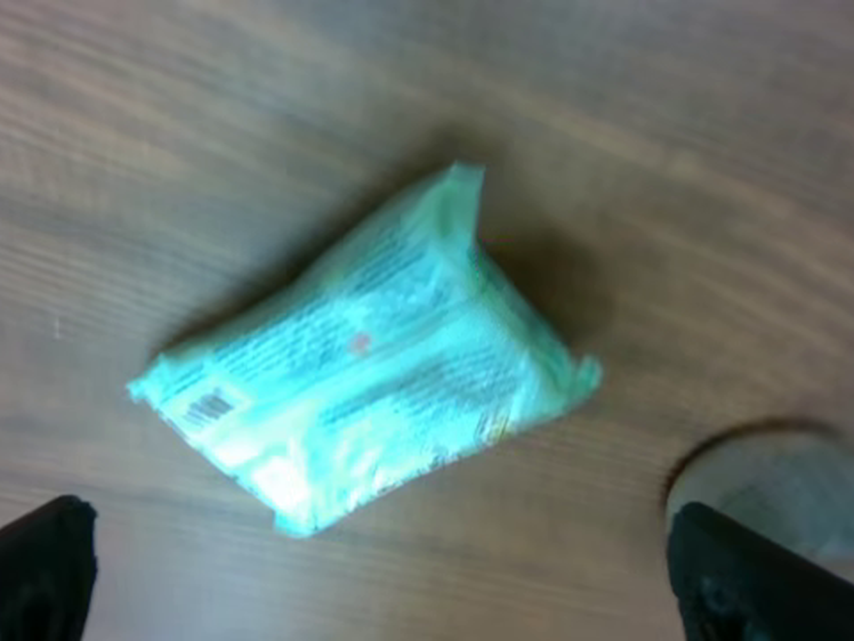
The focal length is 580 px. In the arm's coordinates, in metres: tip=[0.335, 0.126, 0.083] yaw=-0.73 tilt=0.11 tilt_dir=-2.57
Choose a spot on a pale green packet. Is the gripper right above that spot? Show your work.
Pale green packet: pixel (394, 364)
Where the gripper would land: (403, 337)
Offset right in the picture ≈ -0.002 m
Offset up in the picture ≈ -0.008 m
Picture right, in the arm's axes = (cos(yaw), sin(yaw)) = (cos(-0.73), sin(-0.73)) = (0.745, -0.667)
Picture up, in the arm's axes = (-sin(yaw), cos(yaw)) = (0.667, 0.745)
Move = offset right · picture right + offset up · picture up = -0.002 · (0.745, -0.667) + (-0.008) · (0.667, 0.745) = (-0.007, -0.005) m
Target = tip + move = (0.335, 0.126) + (-0.007, -0.005) = (0.328, 0.121) m
Distance to move = √((-0.007)² + (-0.005)²) = 0.009 m
Lined up (within 0.02 m)? 0.009 < 0.02, so yes
